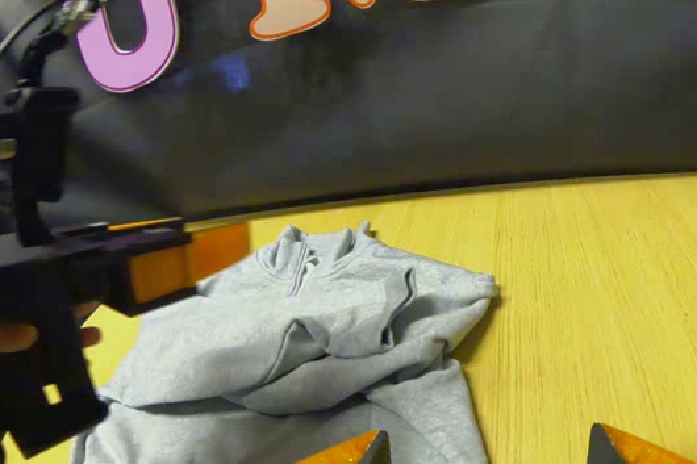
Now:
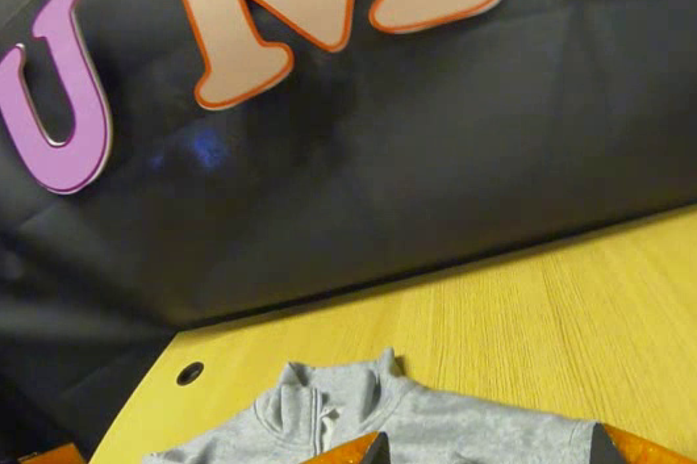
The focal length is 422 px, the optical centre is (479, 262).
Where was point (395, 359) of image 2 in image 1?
[369, 230]
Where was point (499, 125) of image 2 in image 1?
[477, 71]
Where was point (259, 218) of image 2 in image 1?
[291, 119]
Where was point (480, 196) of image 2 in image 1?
[456, 121]
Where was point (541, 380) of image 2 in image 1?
[467, 250]
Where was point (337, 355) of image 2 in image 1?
[328, 228]
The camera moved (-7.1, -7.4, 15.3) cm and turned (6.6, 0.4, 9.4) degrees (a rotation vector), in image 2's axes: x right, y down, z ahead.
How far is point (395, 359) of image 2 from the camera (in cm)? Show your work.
Same point in image 1: (369, 230)
Lens distortion: too large to triangulate
Depth by eye ≈ 42.8 cm
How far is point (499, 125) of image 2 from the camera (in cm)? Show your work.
Same point in image 1: (477, 71)
Lens distortion: too large to triangulate
Depth by eye ≈ 41.0 cm
